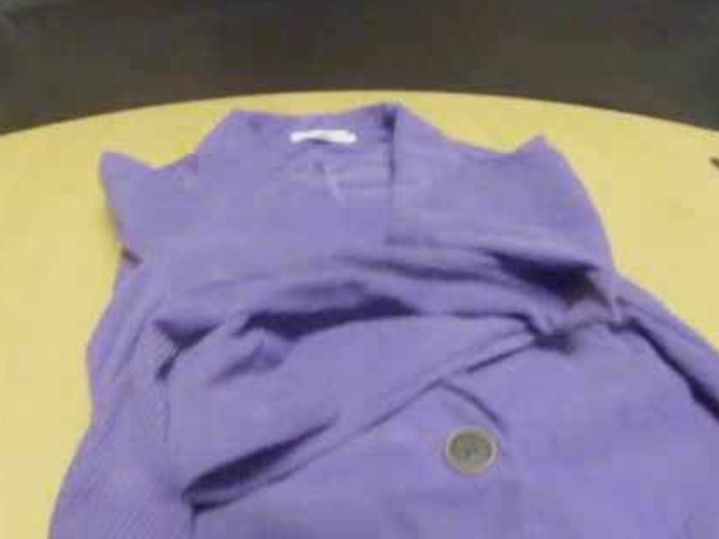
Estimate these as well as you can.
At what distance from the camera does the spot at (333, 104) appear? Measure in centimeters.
About 59.9 centimeters.
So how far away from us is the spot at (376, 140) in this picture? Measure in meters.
About 0.490 meters.
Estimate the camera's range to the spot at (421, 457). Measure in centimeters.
About 22.9 centimeters.
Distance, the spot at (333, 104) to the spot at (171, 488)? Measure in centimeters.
About 51.2 centimeters.
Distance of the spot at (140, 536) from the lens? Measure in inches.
About 7.0 inches.
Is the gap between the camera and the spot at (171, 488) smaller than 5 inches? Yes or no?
No.
